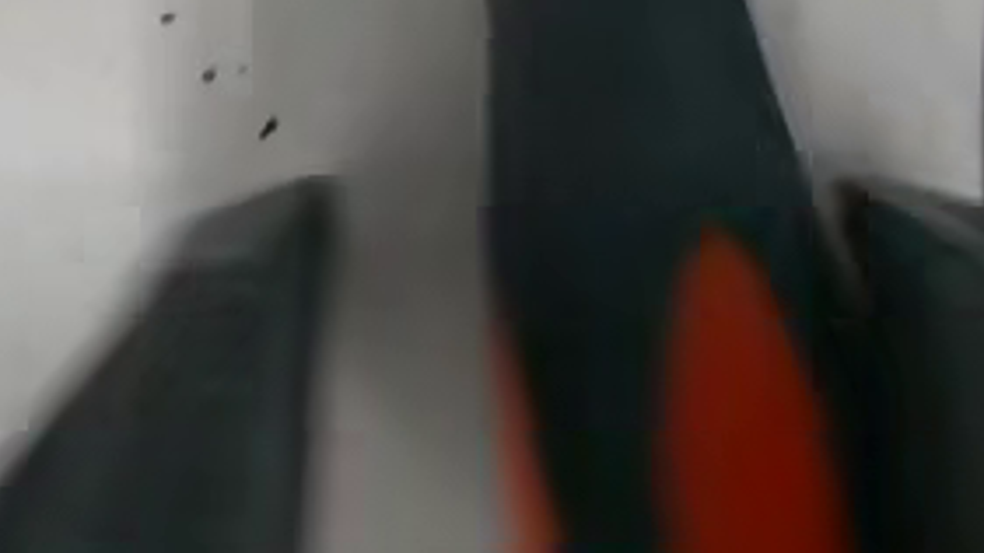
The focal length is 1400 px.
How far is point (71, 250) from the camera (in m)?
0.101
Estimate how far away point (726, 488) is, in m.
0.085
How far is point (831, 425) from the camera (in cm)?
8.9
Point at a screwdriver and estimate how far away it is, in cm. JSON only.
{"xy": [667, 274], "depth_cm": 8.8}
